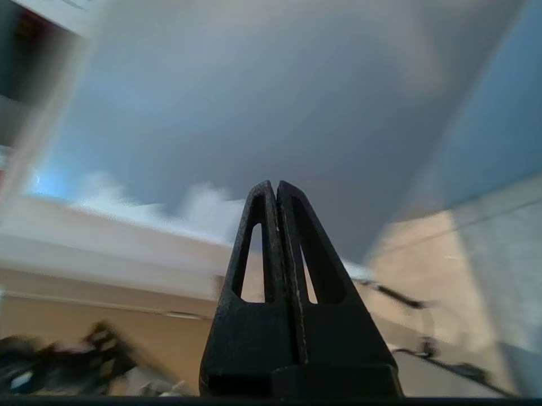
Which one's nearer, the point at (176, 347) or the point at (429, 309)?

the point at (429, 309)

Judge whether the point at (164, 280) lies more than 1.1 meters away from the camera.

yep

How much further from the camera does the point at (208, 294) appear to be than the point at (479, 176)? (Unit: meters)

0.73 meters

Is the point at (376, 290) nearer the camera than the point at (505, 275) is?

nope

How distant is the point at (176, 347) from the point at (164, 280)? (Unit: meters)

0.34 meters

